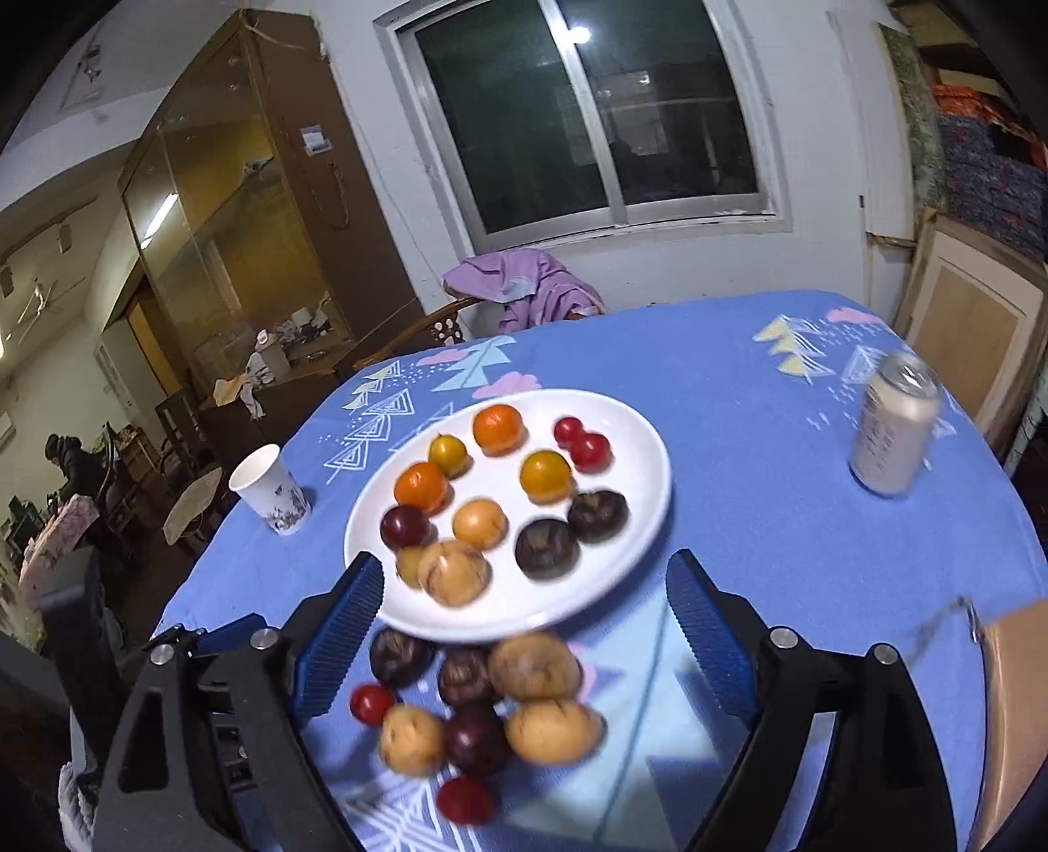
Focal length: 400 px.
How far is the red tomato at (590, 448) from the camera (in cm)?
32.0
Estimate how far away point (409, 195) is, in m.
1.219
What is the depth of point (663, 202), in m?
1.144
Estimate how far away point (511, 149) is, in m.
1.175
